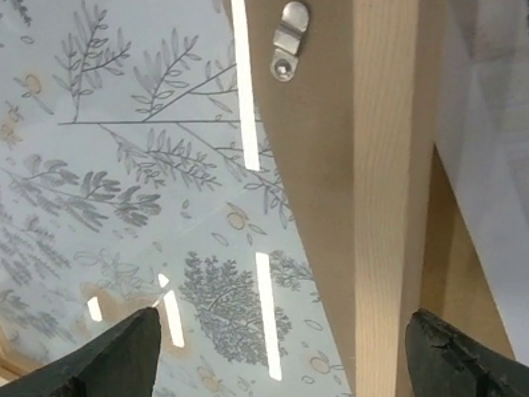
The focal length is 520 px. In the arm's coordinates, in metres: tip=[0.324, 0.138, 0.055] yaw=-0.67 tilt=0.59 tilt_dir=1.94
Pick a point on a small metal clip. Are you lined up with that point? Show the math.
Small metal clip: at (292, 31)
Where the gripper would land: (343, 250)
Gap right in the image: about -0.018 m
Gap up in the image: about 0.070 m
Image right, in the arm's axes = (cos(yaw), sin(yaw)) = (cos(-0.67), sin(-0.67)) = (0.784, -0.621)
Image up, in the arm's axes = (-sin(yaw), cos(yaw)) = (0.621, 0.784)
Move = gap right * image right + gap up * image up = -0.018 * (0.784, -0.621) + 0.070 * (0.621, 0.784) = (0.029, 0.066) m
Target = tip + move = (0.324, 0.138) + (0.029, 0.066) = (0.353, 0.204) m
Length of the move = sqrt(0.029^2 + 0.066^2) = 0.072 m
Lined up (within 0.02 m)? 0.072 >= 0.02, so no
